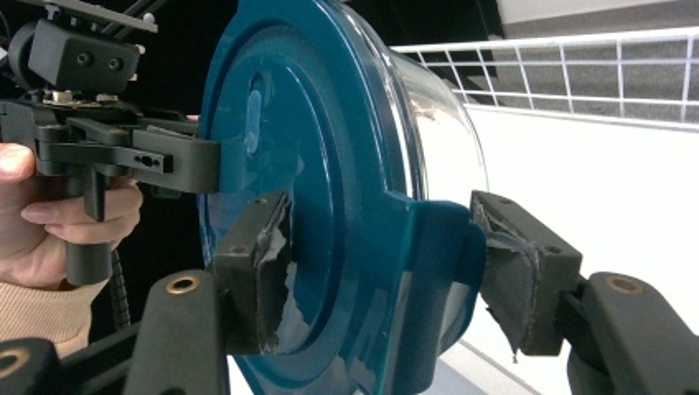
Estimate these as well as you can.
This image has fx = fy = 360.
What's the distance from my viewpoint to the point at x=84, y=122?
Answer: 169 millimetres.
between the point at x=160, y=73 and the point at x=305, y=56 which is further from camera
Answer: The point at x=160, y=73.
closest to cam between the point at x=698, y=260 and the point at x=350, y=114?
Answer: The point at x=350, y=114.
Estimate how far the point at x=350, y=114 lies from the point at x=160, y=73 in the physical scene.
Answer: 1174 millimetres.
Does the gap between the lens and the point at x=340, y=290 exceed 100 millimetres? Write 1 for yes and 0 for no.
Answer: 0
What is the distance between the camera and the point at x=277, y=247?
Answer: 77 millimetres.
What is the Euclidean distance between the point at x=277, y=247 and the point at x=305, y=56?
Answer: 52 millimetres.
